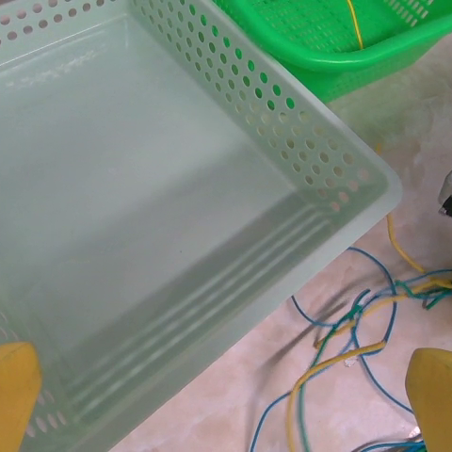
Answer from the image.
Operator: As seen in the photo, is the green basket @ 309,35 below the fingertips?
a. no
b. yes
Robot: a
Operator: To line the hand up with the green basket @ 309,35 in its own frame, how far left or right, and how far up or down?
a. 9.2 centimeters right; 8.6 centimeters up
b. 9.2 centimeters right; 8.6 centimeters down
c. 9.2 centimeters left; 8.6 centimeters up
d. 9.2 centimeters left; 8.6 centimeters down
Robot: a
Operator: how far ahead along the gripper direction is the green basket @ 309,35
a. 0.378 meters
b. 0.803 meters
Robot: a
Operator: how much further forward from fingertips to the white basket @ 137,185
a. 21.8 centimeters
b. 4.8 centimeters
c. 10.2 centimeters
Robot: a
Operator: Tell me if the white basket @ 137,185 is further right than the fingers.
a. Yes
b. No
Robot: b
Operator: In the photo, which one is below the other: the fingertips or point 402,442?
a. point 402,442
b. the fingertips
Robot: a
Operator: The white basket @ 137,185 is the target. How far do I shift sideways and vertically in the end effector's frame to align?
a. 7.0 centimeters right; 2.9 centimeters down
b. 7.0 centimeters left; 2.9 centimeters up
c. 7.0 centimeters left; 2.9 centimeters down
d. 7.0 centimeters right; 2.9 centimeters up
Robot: c
